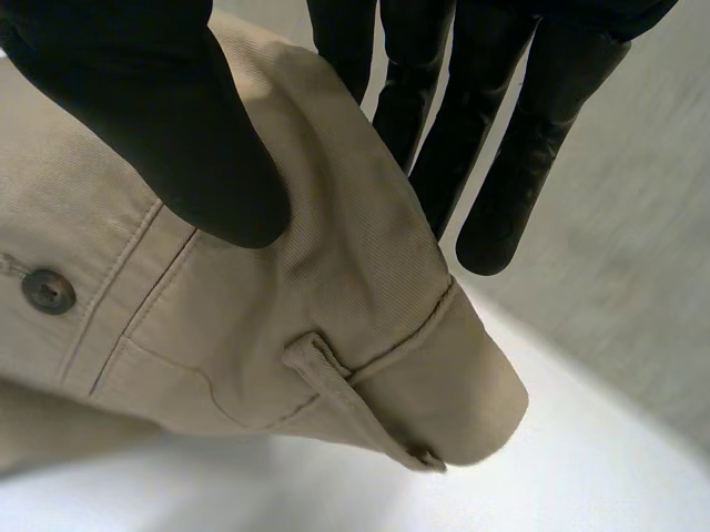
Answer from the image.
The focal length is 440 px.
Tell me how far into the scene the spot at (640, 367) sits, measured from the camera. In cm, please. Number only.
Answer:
60.6
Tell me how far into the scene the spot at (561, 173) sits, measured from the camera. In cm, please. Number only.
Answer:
61.6
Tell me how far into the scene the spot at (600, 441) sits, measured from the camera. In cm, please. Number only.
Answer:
51.1
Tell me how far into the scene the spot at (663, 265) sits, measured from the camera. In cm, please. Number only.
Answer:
57.5
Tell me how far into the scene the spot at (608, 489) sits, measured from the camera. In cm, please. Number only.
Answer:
43.7
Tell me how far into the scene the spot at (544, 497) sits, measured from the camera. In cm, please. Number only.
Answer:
37.6
